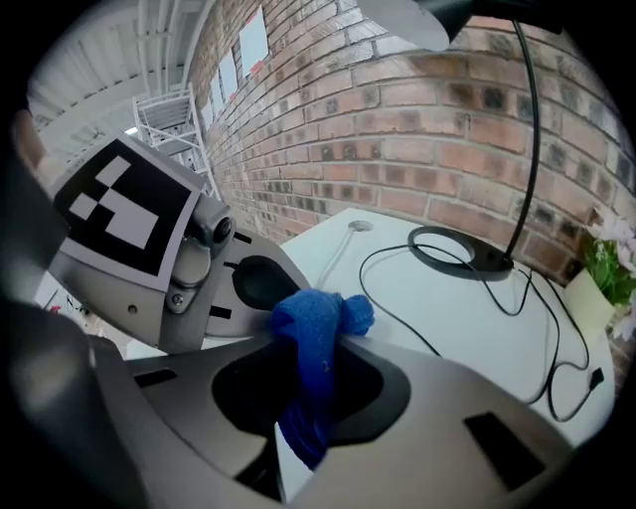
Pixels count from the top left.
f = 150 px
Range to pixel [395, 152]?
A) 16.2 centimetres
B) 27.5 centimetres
B
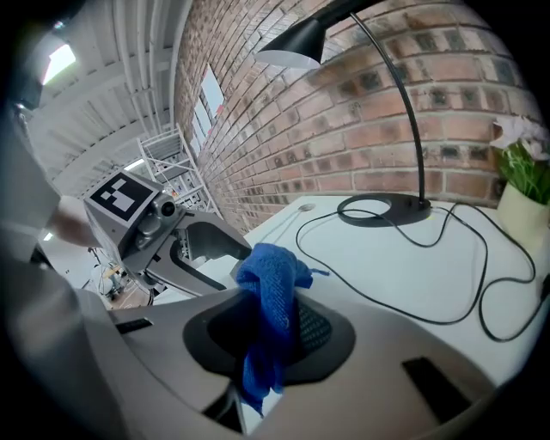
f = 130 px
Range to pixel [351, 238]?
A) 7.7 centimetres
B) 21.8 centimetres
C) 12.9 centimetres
B
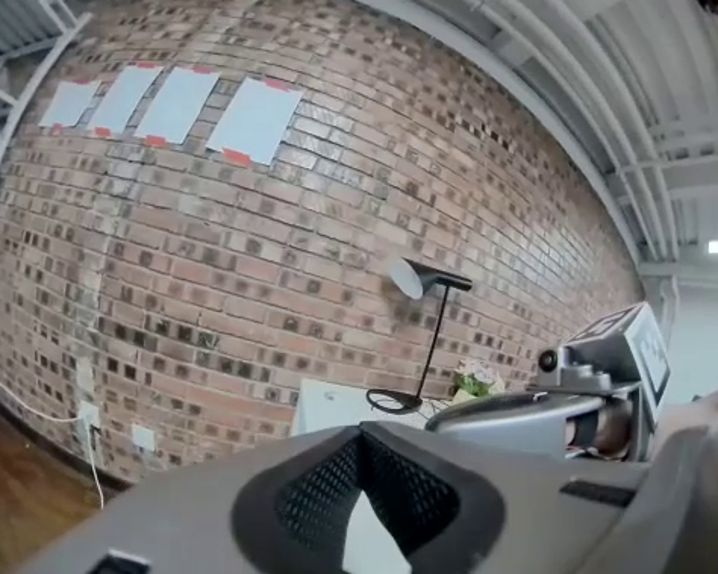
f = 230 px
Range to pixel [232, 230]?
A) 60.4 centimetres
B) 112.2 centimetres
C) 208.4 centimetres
A
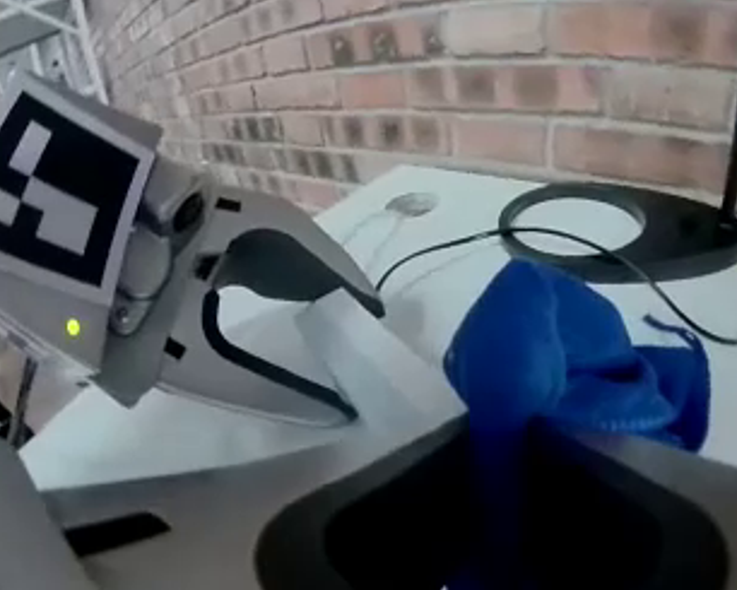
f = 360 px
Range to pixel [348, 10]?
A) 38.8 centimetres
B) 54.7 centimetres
A
